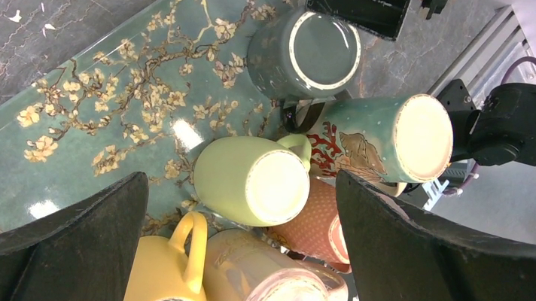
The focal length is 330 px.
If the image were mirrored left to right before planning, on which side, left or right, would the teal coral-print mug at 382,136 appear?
left

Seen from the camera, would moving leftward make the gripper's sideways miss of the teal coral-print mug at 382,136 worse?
yes

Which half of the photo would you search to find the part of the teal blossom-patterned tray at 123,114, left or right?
left

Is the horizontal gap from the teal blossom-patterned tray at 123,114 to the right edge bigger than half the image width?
yes

